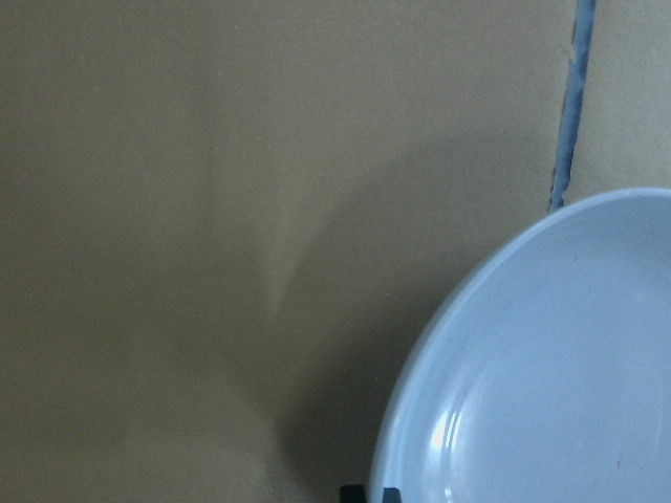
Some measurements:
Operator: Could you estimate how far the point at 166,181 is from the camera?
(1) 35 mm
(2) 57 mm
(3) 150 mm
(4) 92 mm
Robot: 3
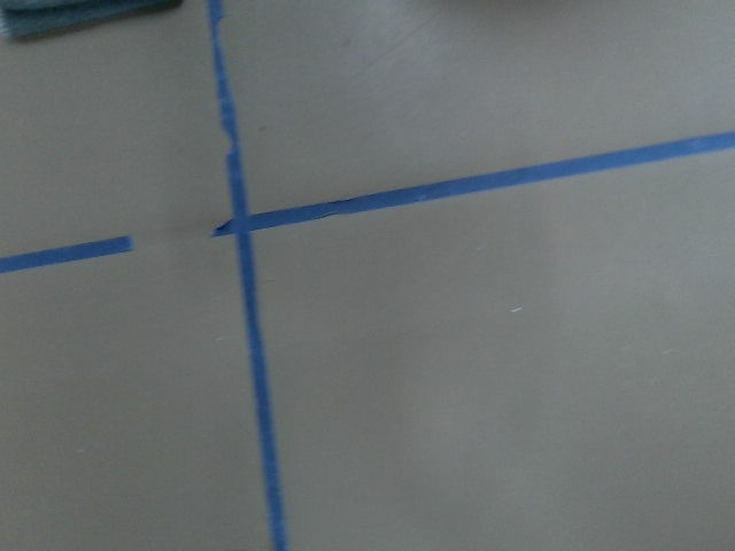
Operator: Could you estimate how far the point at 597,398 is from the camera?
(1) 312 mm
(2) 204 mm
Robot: 1
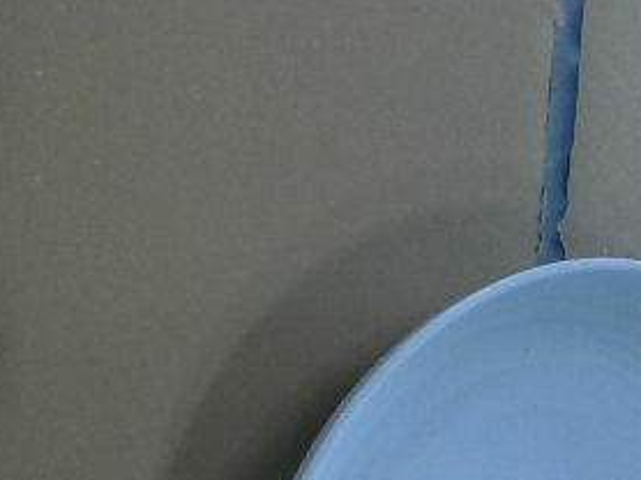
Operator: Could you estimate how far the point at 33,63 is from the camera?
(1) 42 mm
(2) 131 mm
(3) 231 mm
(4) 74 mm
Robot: 3
